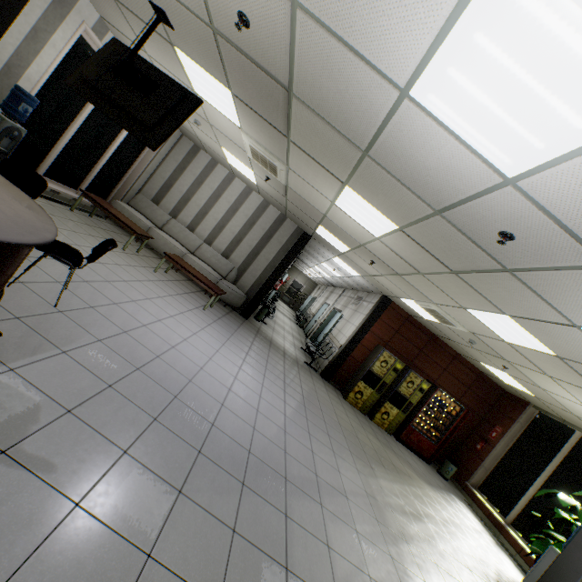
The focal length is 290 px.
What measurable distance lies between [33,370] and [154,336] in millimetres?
1781

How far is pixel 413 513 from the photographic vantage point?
476cm

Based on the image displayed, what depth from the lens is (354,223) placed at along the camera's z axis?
17.2 feet

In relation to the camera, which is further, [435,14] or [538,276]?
[538,276]

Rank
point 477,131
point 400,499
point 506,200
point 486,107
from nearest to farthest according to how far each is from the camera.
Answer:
1. point 486,107
2. point 477,131
3. point 506,200
4. point 400,499

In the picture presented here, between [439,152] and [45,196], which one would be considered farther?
[45,196]

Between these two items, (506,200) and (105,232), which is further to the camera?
(105,232)

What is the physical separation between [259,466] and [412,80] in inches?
143

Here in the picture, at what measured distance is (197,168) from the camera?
8898 mm

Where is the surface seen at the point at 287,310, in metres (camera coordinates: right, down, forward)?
(-0.25, 1.51, 22.50)

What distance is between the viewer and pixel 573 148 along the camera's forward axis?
163 centimetres

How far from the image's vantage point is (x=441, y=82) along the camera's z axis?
5.97 feet

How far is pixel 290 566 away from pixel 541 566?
455 cm

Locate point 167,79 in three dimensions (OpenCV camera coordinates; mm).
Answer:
(-1495, -2566, 3531)

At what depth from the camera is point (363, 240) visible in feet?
19.0

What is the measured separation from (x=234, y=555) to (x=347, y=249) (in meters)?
6.30

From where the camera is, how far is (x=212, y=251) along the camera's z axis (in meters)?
8.91

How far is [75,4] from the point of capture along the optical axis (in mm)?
4492

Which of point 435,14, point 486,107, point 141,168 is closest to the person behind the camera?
point 435,14

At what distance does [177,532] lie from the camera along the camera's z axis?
1884 millimetres

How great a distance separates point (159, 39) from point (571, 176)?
5091 mm

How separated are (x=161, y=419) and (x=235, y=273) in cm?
652

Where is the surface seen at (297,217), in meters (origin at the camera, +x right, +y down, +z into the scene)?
(0.19, -2.03, 8.08)
